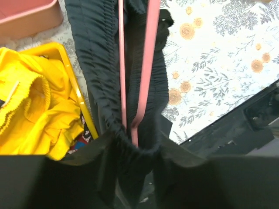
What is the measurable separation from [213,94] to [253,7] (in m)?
0.277

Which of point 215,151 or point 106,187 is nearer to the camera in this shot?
point 106,187

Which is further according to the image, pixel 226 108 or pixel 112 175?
pixel 226 108

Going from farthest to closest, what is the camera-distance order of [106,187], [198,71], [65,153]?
[198,71] > [65,153] > [106,187]

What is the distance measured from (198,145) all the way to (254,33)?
1.145ft

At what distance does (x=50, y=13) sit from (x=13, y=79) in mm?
145

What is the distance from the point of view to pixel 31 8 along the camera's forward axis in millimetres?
361

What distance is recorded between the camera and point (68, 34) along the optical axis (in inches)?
14.94

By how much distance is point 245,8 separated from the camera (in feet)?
1.527

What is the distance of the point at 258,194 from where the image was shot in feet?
0.094

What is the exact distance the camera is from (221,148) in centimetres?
43.9

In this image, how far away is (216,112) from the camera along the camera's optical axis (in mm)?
439

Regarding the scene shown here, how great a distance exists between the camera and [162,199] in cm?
6.9

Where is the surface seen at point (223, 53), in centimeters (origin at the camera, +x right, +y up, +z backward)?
(23.2, 14.0, -44.9)

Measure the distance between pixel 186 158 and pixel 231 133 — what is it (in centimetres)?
44.1

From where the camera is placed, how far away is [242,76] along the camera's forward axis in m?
0.457

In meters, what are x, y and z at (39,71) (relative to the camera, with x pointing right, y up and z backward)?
(-0.167, 0.060, -0.293)
